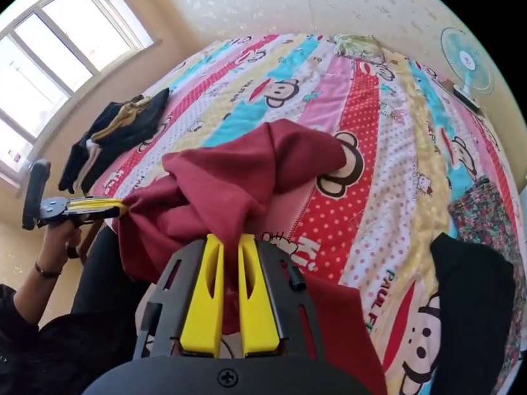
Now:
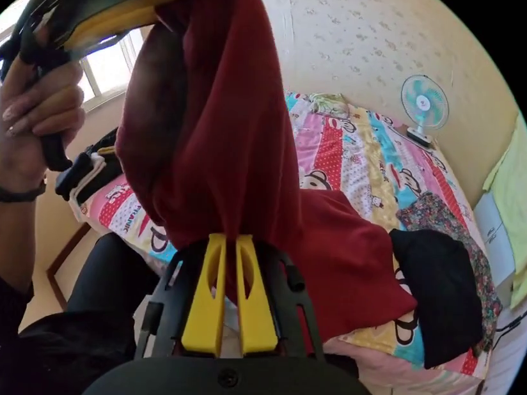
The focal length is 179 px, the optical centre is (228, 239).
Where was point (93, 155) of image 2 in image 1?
[87, 143]
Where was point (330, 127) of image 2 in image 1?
[362, 73]
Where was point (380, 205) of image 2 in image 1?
[428, 190]
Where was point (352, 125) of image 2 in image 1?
[390, 72]
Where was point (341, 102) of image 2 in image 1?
[373, 45]
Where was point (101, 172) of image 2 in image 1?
[98, 158]
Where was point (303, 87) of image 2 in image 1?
[325, 27]
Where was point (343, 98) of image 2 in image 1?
[374, 40]
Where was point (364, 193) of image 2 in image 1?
[409, 170]
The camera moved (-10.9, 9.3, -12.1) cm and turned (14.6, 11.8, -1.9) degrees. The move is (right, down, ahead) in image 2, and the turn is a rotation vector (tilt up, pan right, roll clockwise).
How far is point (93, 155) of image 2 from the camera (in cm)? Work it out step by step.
In image 1: (87, 143)
Lens distortion: too large to triangulate
Depth ~ 72.3 cm
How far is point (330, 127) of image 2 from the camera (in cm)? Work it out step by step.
In image 1: (362, 73)
Lens distortion: too large to triangulate
Depth ~ 84.9 cm
